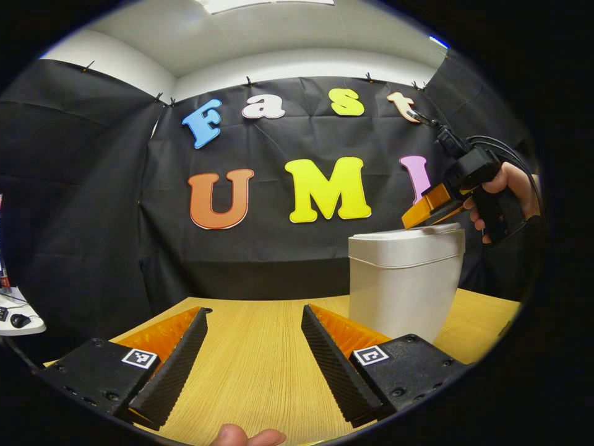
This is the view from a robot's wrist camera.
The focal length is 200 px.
Seen from the camera, the point at (172, 144) lies at a depth of 79.9 cm.
Between the wooden desk @ (258, 366) and the bin @ (405, 282), the more distant from the lens is the wooden desk.
Looking through the camera, the point at (331, 207) is about 86.2 cm away.
Relative to the camera, the point at (215, 294) sits at a depth of 75.9 cm.
The point at (301, 267) has a depth from the camera of 78.5 cm.
